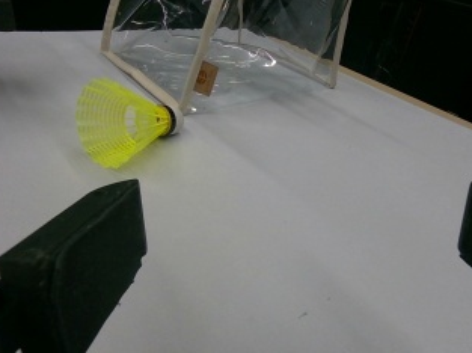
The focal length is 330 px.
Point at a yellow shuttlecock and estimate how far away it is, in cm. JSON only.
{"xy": [122, 121], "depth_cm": 25.9}
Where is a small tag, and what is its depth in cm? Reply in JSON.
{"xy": [207, 77], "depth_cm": 32.7}
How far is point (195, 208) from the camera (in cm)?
22.7
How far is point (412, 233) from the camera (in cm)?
24.5
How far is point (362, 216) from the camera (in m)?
0.250
